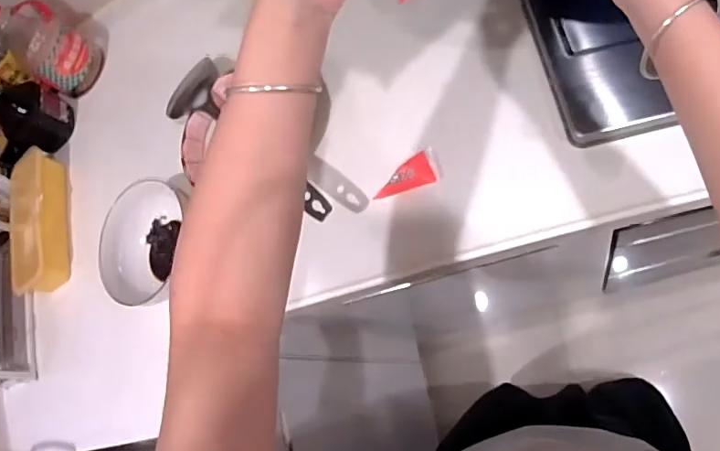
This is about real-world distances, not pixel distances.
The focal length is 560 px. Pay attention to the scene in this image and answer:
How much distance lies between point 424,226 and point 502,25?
25.8 cm

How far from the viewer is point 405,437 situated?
129.7cm

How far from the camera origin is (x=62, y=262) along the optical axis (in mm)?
817

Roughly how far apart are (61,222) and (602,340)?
1198 mm

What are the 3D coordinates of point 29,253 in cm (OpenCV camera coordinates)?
(-52.0, 2.2, 76.5)

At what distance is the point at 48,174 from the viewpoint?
836 millimetres

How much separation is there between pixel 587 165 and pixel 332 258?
292 mm

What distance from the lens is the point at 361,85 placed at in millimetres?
669

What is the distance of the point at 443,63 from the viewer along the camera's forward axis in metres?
0.64

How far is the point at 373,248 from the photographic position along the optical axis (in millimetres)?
615

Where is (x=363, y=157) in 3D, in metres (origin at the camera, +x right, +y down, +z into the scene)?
(0.002, -0.077, 0.645)

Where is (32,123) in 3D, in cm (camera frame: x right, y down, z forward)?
(-57.0, -18.6, 83.4)

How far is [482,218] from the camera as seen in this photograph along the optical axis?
572mm

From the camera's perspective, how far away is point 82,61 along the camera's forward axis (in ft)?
2.77

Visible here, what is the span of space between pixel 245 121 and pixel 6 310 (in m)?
0.83

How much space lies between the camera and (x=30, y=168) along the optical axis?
0.81 m
